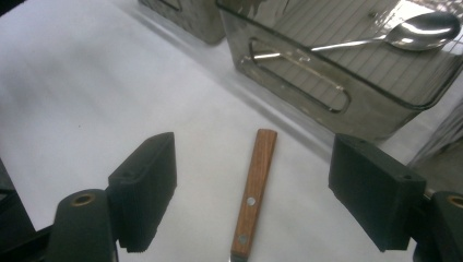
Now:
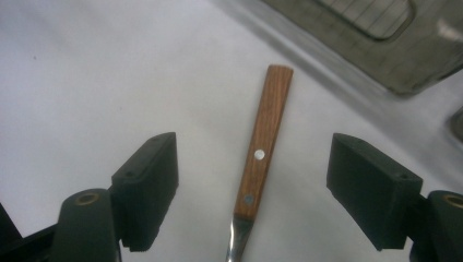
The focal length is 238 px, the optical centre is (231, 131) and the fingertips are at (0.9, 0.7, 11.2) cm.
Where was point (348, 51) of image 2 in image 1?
[319, 117]
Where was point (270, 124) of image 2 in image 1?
[259, 176]
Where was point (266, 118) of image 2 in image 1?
[256, 171]
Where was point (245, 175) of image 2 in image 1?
[239, 218]
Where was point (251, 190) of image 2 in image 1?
[244, 231]
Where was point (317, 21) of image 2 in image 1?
[294, 95]
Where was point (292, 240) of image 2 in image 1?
out of view
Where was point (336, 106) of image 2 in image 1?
[314, 159]
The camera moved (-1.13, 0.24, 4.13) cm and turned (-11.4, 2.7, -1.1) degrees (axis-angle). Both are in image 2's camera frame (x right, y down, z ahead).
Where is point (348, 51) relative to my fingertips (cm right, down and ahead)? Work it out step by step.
Same point in image 1: (319, 117)
Lens distortion: small
Corrected for the turn = (319, 117) rotated by (11.4, -2.7, 1.1) degrees = (310, 71)
Shift in x = 310 - 348 = -38 px
Pixels from centre = 310 - 231 = 79 px
Depth = (focal length * move right - pixels from centre * move ahead) / shift = (238 * (-1.13) - 79 * 4.13) / (-38) = (-268.94 - 326.27) / (-38) = -595.21 / (-38) = 15.7 cm
Right of the camera = (x - centre x) * depth / focal length = (348 - 231) * 15.7 / 238 = 7.7 cm
Down from the camera = (y - centre y) * depth / focal length = (51 - 131) * 15.7 / 238 = -5.3 cm
Offset = (right, down, depth) - fingertips = (7.7, -5.3, 15.7) - (0.9, 0.7, 11.2) = (6.8, -6.0, 4.5) cm
Between the fingers? no
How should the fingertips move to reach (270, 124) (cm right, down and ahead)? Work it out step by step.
Same point in image 1: (259, 176)
Lens distortion: small
Corrected for the turn = (259, 176) rotated by (11.4, -2.7, 1.1) degrees = (247, 128)
Shift in x = 247 - 270 = -23 px
Pixels from centre = 247 - 231 = 16 px
Depth = (focal length * move right - pixels from centre * move ahead) / shift = (238 * (-1.13) - 16 * 4.13) / (-23) = (-268.94 - 66.08) / (-23) = -335.02 / (-23) = 14.6 cm
Right of the camera = (x - centre x) * depth / focal length = (270 - 231) * 14.6 / 238 = 2.4 cm
Down from the camera = (y - centre y) * depth / focal length = (124 - 131) * 14.6 / 238 = -0.4 cm
Offset = (right, down, depth) - fingertips = (2.4, -0.4, 14.6) - (0.9, 0.7, 11.2) = (1.5, -1.1, 3.4) cm
Between the fingers? no
